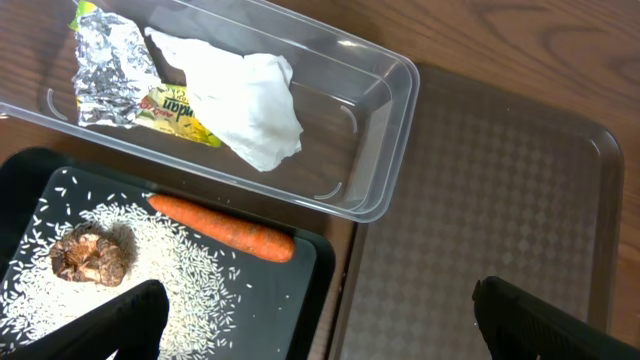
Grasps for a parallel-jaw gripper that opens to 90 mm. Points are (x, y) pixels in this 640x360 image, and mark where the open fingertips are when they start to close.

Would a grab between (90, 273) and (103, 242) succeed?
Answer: No

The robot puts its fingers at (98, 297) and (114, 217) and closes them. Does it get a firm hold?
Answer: Yes

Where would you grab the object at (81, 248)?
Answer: [[87, 292], [106, 219]]

